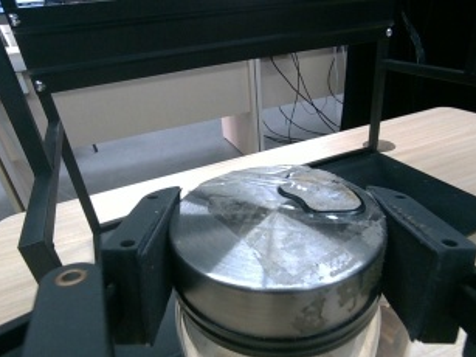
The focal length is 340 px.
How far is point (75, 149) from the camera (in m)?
2.44
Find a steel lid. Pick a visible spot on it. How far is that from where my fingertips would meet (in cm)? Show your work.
Where the fingertips would meet: pixel (274, 208), depth ≈ 11.4 cm
Steel lid: pixel (276, 230), depth ≈ 7.0 cm
Forward = object depth - fingertip depth = 7.0 - 11.4 = -4.4 cm
Right of the fingertips ≈ -0.3 cm
Down from the fingertips ≈ 0.2 cm
Total distance = √(forward² + right² + down²) = √((-4.4)² + (-0.3)² + 0.2²) = 4.4 cm
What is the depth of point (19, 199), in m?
1.50
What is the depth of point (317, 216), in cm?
7.3
